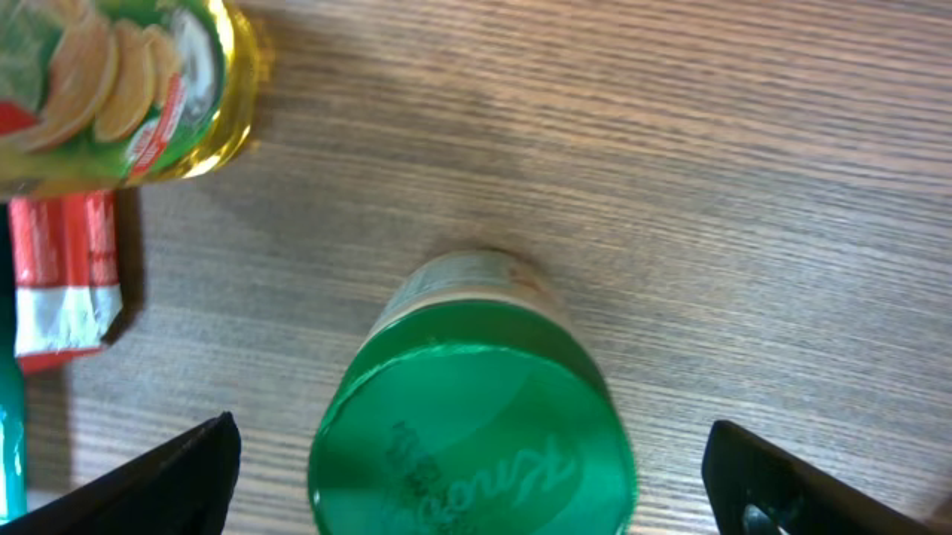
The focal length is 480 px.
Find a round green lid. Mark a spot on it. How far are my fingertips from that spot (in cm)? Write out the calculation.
Where the fingertips would meet: pixel (470, 443), depth ≈ 9.5 cm
Round green lid: pixel (470, 443), depth ≈ 8.9 cm
Ahead = object depth - fingertip depth = 8.9 - 9.5 = -0.6 cm
Right of the fingertips ≈ 0.0 cm
Down from the fingertips ≈ -0.2 cm
Distance = √(ahead² + right² + down²) = √((-0.6)² + 0.0² + (-0.2)²) = 0.6 cm
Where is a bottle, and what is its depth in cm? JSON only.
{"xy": [130, 73], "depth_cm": 10.4}
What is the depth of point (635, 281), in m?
0.17
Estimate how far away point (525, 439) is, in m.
0.09
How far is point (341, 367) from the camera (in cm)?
18.2
